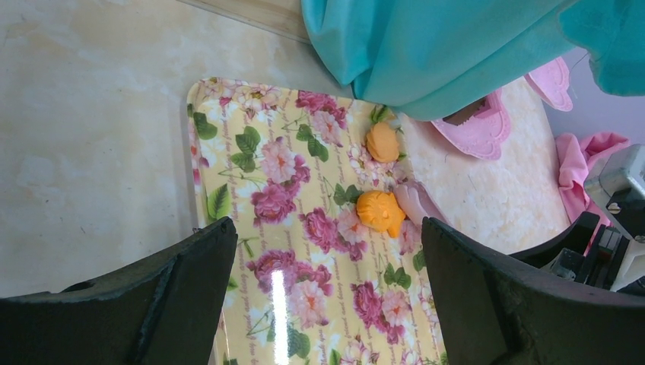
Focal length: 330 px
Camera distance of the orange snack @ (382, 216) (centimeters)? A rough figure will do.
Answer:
Somewhere near 28 centimeters.
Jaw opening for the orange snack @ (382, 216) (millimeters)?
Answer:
roughly 36 millimeters
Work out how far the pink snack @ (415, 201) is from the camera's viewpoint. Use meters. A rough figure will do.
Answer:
I'd estimate 0.30 meters.
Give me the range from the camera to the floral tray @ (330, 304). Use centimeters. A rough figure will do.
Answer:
The camera is 25 centimeters from the floral tray @ (330, 304).
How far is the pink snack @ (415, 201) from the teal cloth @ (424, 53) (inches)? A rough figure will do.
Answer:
Close to 5 inches.
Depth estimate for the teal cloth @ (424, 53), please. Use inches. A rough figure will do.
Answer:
It's 9 inches away.
